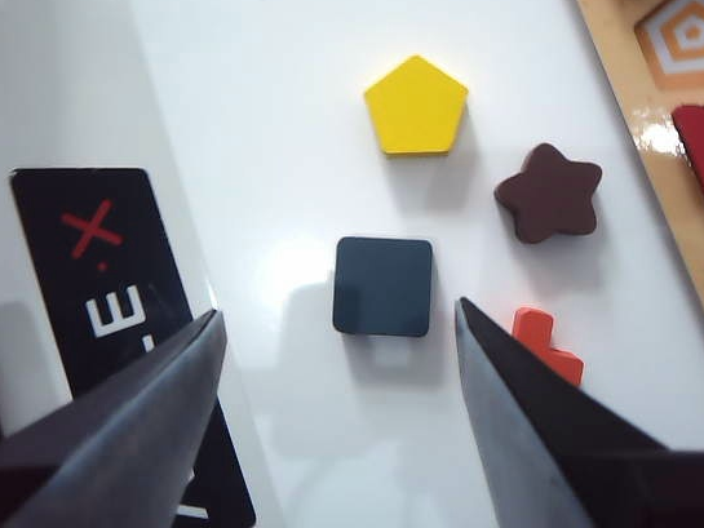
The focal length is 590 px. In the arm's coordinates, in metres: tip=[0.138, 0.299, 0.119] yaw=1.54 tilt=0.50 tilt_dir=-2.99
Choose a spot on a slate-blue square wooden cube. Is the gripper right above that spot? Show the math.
Slate-blue square wooden cube: at (384, 275)
Going straight down, the gripper lands at: (357, 301)
Gap right in the image ≈ 0.008 m
Gap up in the image ≈ 0.009 m
Image right, in the arm's axes = (cos(yaw), sin(yaw)) = (cos(1.54), sin(1.54)) = (0.031, 1.000)
Image up, in the arm's axes = (-sin(yaw), cos(yaw)) = (-1.000, 0.031)
Move = gap right · image right + gap up · image up = 0.008 · (0.031, 1.000) + 0.009 · (-1.000, 0.031) = (-0.009, 0.008) m
Goal = tip + move = (0.138, 0.299) + (-0.009, 0.008) = (0.129, 0.307) m
Length of the move = √((-0.009)² + 0.008²) = 0.012 m
Lined up (within 0.02 m)? 0.012 < 0.02, so yes
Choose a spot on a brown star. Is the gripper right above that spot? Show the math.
Brown star: at (548, 198)
Going straight down, the gripper lands at: (357, 301)
Gap right in the image ≈ 0.060 m
Gap up in the image ≈ 0.039 m
Image right, in the arm's axes = (cos(yaw), sin(yaw)) = (cos(1.54), sin(1.54)) = (0.031, 1.000)
Image up, in the arm's axes = (-sin(yaw), cos(yaw)) = (-1.000, 0.031)
Move = gap right · image right + gap up · image up = 0.060 · (0.031, 1.000) + 0.039 · (-1.000, 0.031) = (-0.037, 0.061) m
Goal = tip + move = (0.138, 0.299) + (-0.037, 0.061) = (0.101, 0.360) m
Length of the move = √((-0.037)² + 0.061²) = 0.071 m
Lined up (within 0.02 m)? 0.071 ≥ 0.02, so no
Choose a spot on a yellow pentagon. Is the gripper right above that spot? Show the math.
Yellow pentagon: at (415, 102)
Going straight down, the gripper lands at: (357, 301)
Gap right in the image ≈ 0.014 m
Gap up in the image ≈ 0.068 m
Image right, in the arm's axes = (cos(yaw), sin(yaw)) = (cos(1.54), sin(1.54)) = (0.031, 1.000)
Image up, in the arm's axes = (-sin(yaw), cos(yaw)) = (-1.000, 0.031)
Move = gap right · image right + gap up · image up = 0.014 · (0.031, 1.000) + 0.068 · (-1.000, 0.031) = (-0.068, 0.016) m
Goal = tip + move = (0.138, 0.299) + (-0.068, 0.016) = (0.070, 0.315) m
Length of the move = √((-0.068)² + 0.016²) = 0.070 m
Lined up (within 0.02 m)? 0.070 ≥ 0.02, so no
